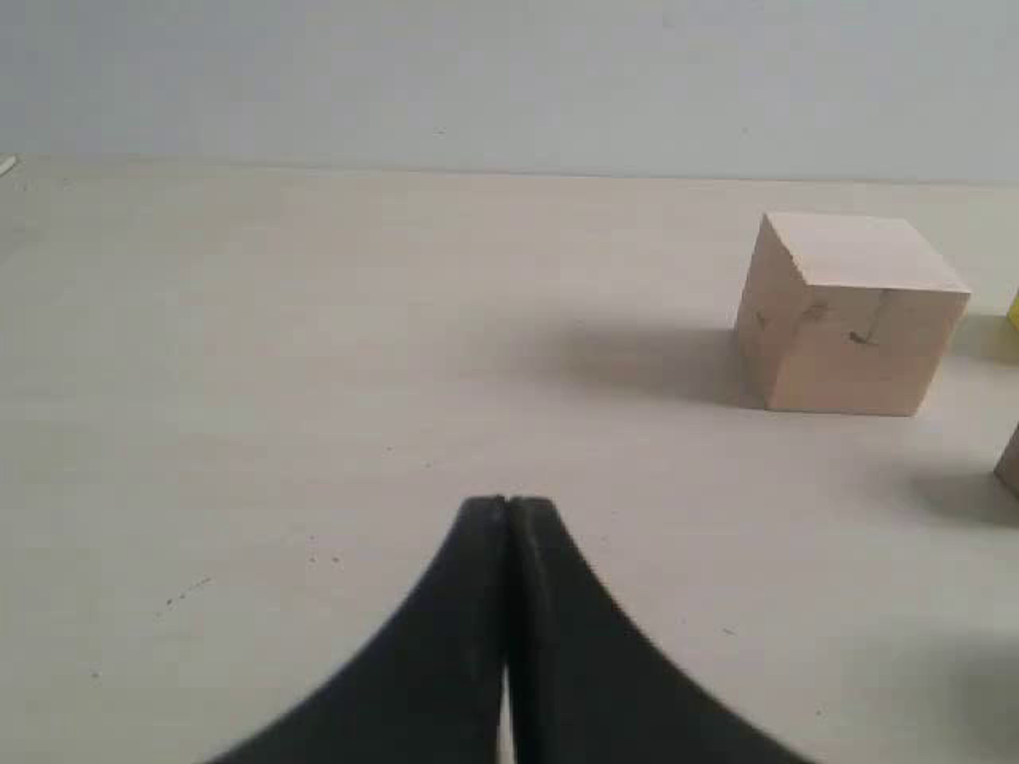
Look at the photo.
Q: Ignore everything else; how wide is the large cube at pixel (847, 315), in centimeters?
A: approx. 11.4 centimetres
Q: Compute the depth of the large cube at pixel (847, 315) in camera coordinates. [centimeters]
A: approx. 38.6 centimetres
